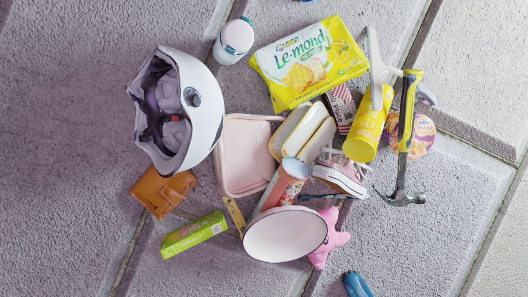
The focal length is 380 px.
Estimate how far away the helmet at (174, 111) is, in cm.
78.4
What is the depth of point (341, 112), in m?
0.897
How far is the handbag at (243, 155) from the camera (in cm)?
88.9
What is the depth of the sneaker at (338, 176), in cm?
87.0
